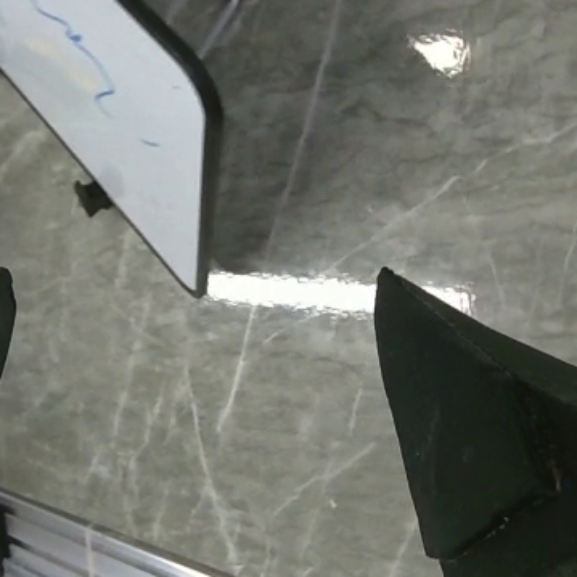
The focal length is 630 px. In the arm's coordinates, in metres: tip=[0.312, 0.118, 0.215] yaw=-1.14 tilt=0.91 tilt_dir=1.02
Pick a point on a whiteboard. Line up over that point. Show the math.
Whiteboard: pixel (127, 97)
Where the gripper would land: (444, 193)
Offset right in the image ≈ -0.092 m
Offset up in the image ≈ 0.046 m
Image right, in the arm's axes = (cos(yaw), sin(yaw)) = (cos(-1.14), sin(-1.14)) = (0.418, -0.909)
Image up, in the arm's axes = (-sin(yaw), cos(yaw)) = (0.909, 0.418)
Move = offset right × image right + offset up × image up = -0.092 × (0.418, -0.909) + 0.046 × (0.909, 0.418) = (0.003, 0.103) m
New position = tip + move = (0.312, 0.118) + (0.003, 0.103) = (0.315, 0.221) m
Length of the move = √(0.003² + 0.103²) = 0.103 m
Lined up already (within 0.02 m)? 0.103 ≥ 0.02, so no
